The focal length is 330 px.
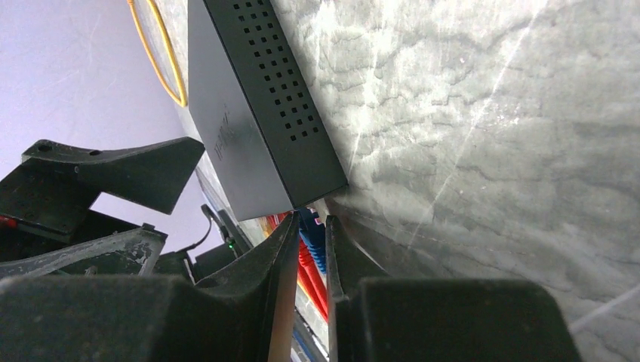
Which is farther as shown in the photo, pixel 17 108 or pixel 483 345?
pixel 17 108

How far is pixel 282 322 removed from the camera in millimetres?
87

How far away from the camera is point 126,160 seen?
218mm

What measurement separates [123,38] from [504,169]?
647 mm

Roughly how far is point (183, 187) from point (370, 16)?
0.644ft

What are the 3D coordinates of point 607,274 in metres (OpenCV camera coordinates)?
(0.051, 0.017, 0.059)

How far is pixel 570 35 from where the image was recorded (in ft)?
0.166

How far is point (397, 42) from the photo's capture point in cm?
8.1

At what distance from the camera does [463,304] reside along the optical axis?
1.24 inches

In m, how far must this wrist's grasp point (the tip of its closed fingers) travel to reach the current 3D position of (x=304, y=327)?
0.227

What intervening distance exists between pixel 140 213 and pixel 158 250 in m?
0.591

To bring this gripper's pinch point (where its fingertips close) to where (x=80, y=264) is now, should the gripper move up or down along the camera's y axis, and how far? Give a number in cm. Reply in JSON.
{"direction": "down", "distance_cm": 2.1}

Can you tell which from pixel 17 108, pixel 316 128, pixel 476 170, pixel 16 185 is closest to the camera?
pixel 476 170

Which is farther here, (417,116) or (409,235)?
(409,235)

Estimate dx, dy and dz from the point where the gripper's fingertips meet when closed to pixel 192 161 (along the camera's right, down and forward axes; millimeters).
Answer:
(-86, -31, 75)

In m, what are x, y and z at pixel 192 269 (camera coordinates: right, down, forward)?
(-0.179, 0.121, 0.439)

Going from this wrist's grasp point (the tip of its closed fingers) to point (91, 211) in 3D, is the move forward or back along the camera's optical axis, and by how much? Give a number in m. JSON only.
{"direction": "forward", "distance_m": 0.086}

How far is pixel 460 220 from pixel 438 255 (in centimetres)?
1.8

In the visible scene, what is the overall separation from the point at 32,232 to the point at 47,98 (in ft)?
1.439

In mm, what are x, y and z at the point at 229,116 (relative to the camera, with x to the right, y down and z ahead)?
(-46, -30, 155)

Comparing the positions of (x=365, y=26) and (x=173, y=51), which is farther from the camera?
(x=173, y=51)

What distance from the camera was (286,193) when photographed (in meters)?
0.125

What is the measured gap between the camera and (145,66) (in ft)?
1.876

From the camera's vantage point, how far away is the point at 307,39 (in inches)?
4.61

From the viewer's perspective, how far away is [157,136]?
2.038ft

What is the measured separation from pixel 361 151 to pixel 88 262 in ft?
0.451

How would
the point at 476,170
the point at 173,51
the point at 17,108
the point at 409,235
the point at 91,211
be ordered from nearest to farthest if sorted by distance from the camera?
1. the point at 476,170
2. the point at 409,235
3. the point at 91,211
4. the point at 173,51
5. the point at 17,108
